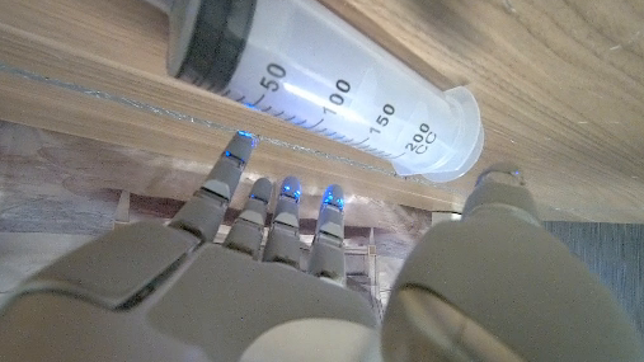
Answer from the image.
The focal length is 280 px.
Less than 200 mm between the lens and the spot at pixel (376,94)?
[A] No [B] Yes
B
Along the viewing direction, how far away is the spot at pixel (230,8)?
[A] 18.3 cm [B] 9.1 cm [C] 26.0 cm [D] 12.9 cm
B
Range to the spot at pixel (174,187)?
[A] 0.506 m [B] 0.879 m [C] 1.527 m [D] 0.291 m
A
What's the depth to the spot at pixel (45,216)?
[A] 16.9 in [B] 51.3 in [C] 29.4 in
A
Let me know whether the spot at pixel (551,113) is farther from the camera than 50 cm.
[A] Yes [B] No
B
